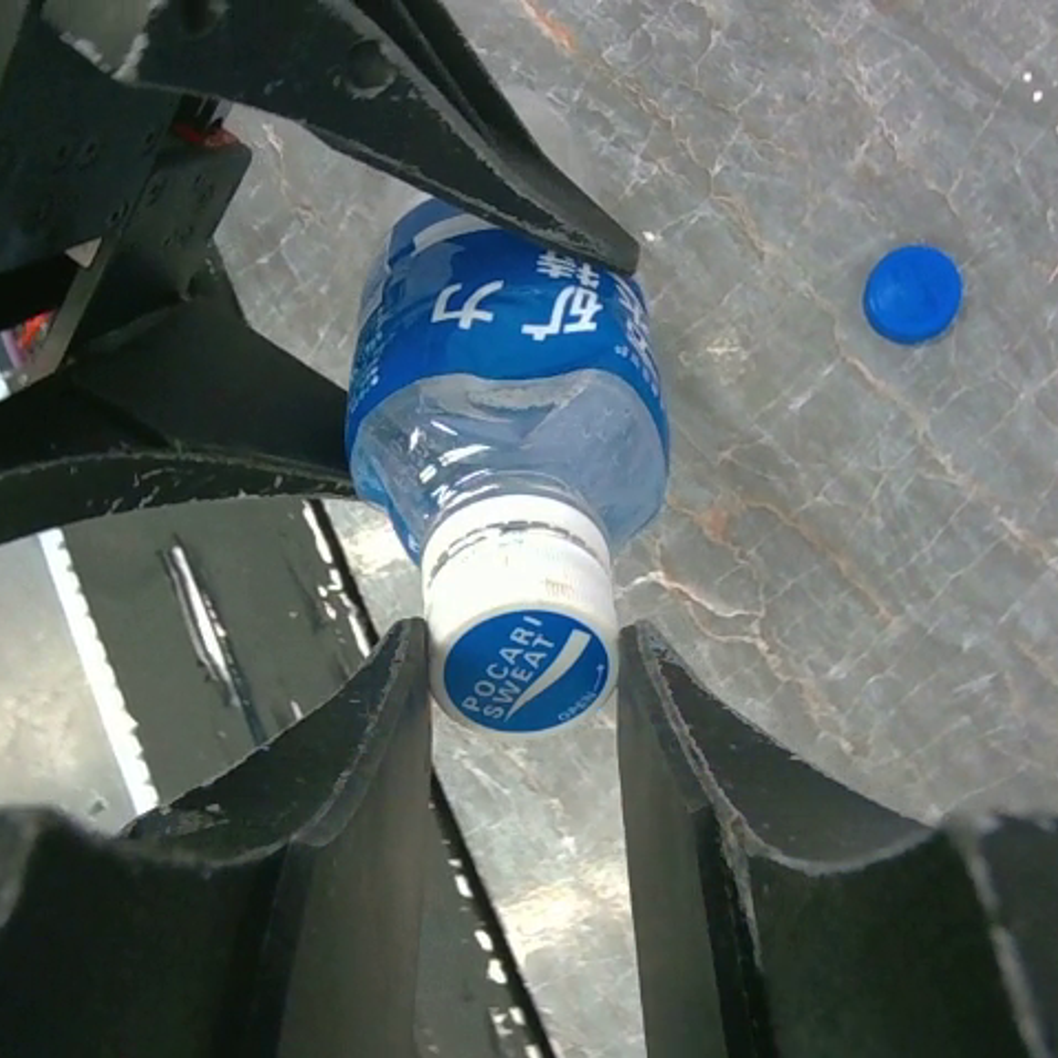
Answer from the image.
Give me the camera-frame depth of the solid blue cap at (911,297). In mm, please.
306 millimetres
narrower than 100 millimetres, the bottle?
yes
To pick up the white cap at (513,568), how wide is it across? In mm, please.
27 millimetres
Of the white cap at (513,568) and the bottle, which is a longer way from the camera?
the bottle
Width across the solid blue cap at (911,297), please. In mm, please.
30 millimetres
